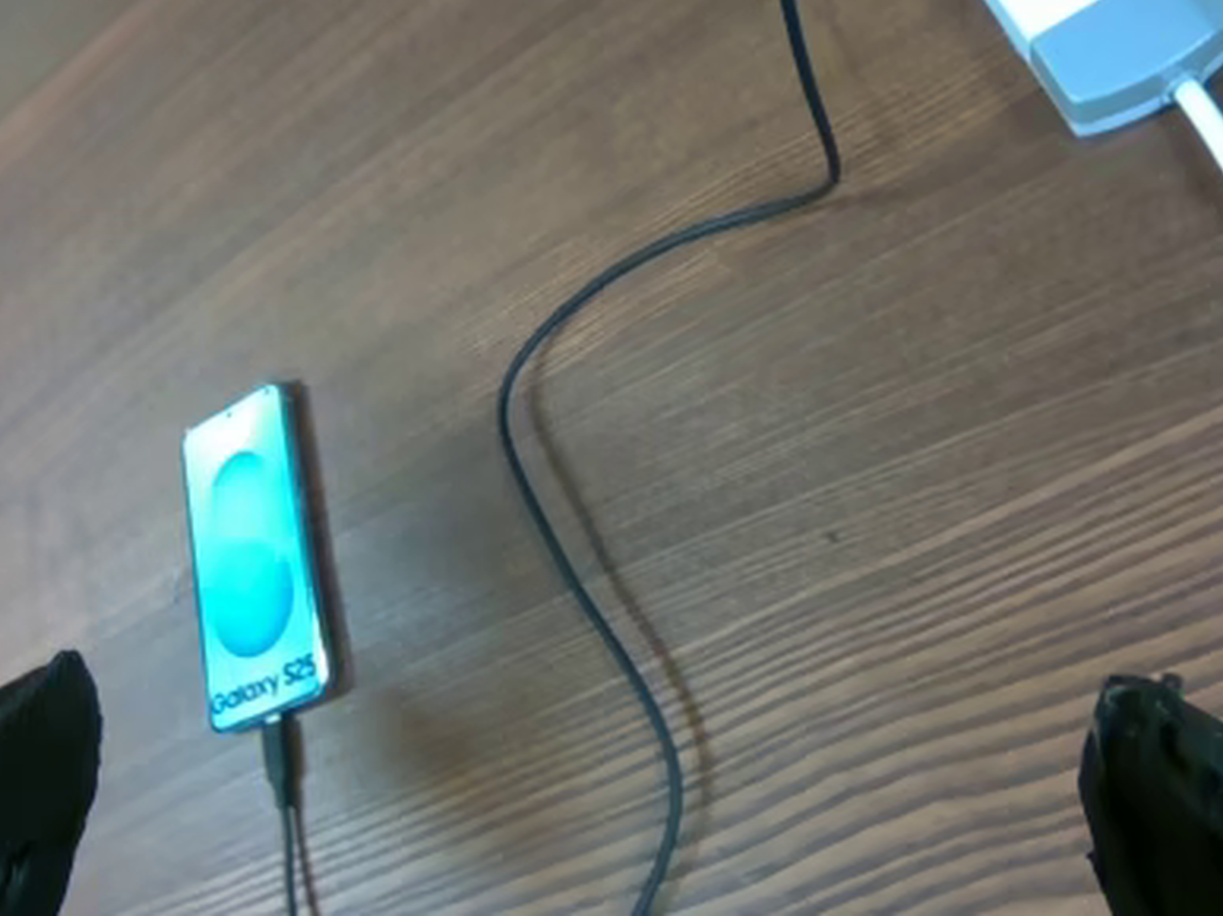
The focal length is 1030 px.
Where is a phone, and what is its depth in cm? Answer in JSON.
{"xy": [241, 446], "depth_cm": 47.7}
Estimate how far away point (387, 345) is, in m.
0.461
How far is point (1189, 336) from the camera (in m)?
0.305
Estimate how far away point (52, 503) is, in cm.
54.9
